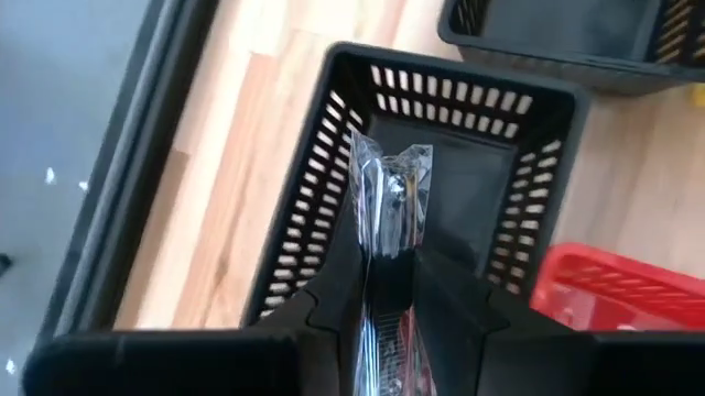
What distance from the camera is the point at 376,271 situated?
97 millimetres

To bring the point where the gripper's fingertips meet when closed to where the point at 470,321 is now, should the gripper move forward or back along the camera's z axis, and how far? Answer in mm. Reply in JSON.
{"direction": "back", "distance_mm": 47}

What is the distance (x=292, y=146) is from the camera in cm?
22.5

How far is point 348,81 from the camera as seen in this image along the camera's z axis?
0.581ft

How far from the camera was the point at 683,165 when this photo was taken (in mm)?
173

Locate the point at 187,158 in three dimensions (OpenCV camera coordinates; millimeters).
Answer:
(-115, -30, 243)

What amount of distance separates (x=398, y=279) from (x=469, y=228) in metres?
0.106

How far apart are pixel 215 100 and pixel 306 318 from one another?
220mm

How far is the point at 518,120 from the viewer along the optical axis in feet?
0.549

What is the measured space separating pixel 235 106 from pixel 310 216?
109mm

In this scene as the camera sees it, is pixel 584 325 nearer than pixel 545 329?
No

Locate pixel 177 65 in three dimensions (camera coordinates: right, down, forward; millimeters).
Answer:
(-119, -92, 238)

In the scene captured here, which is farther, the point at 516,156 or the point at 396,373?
the point at 516,156

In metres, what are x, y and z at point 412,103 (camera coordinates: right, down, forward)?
(0.030, -0.052, 0.187)

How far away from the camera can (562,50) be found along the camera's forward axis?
0.631 feet

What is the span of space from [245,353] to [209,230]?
0.216 meters

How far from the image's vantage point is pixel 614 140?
0.182m

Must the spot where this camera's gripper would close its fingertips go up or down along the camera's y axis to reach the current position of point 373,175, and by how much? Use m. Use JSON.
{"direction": "up", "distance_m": 0.026}

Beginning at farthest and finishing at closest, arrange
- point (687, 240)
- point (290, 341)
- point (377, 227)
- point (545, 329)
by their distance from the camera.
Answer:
1. point (687, 240)
2. point (377, 227)
3. point (545, 329)
4. point (290, 341)

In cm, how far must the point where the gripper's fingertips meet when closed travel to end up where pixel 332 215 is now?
9.5

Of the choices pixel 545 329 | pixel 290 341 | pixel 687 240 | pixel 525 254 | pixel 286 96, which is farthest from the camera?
pixel 286 96

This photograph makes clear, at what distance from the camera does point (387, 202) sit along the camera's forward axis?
0.097 metres

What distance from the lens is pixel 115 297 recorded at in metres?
0.238

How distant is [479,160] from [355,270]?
0.133m

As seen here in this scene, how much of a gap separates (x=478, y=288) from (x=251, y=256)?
0.577ft

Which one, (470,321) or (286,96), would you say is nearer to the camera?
(470,321)

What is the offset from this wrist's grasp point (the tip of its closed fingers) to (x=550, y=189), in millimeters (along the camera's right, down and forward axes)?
(67, -24, 30)
